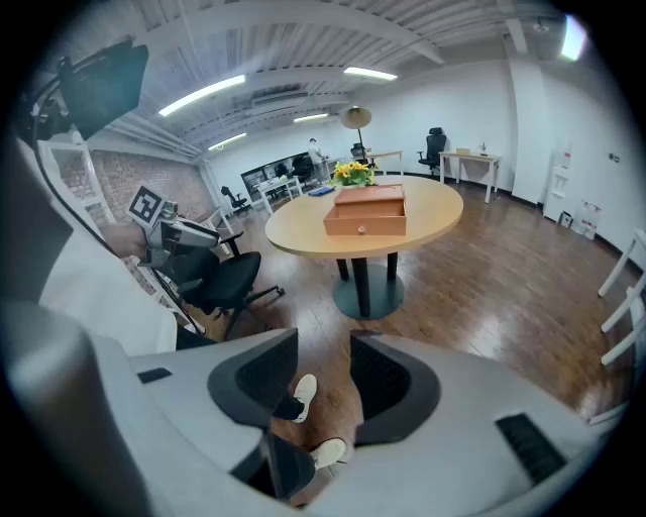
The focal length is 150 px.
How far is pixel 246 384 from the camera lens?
0.179 ft

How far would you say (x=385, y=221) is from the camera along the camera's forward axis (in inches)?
15.37

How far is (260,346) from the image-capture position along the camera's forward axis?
0.076 metres

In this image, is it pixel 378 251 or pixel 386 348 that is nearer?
pixel 386 348

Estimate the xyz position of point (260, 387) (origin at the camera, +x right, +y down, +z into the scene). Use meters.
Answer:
(-0.034, 0.071, 0.064)

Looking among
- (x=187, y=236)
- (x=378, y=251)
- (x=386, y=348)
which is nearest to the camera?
(x=386, y=348)

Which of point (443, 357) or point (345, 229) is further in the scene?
point (345, 229)

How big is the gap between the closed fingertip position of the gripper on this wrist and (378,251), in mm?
318

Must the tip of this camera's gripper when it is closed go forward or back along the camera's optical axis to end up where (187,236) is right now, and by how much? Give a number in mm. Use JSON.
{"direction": "forward", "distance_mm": 135}

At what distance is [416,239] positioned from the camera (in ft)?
1.188

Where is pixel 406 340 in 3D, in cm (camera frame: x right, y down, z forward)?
(5.0, 5.2, 8.0)

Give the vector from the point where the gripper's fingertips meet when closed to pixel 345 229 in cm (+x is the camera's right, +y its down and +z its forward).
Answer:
(7.2, -13.4, 35.1)

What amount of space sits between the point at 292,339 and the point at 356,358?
0.154 ft

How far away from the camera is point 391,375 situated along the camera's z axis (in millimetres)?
61

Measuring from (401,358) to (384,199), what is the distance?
0.497 metres

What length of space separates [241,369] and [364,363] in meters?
0.071

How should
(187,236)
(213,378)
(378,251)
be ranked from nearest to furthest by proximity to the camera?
(213,378)
(187,236)
(378,251)

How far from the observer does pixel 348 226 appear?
0.447 m

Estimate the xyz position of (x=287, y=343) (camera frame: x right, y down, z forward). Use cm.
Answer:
(-2.4, 5.7, 9.1)

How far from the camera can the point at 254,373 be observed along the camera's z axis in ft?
0.203

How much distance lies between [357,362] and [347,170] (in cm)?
75.1

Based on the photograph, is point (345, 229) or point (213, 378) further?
point (345, 229)

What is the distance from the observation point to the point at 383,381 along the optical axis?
0.216 ft

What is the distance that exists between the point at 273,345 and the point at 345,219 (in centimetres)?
40.3

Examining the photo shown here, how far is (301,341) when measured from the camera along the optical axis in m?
0.977

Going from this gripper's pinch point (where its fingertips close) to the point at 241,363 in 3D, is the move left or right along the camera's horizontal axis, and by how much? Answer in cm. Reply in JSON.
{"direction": "left", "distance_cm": 3.2}

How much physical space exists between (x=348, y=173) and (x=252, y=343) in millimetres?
759
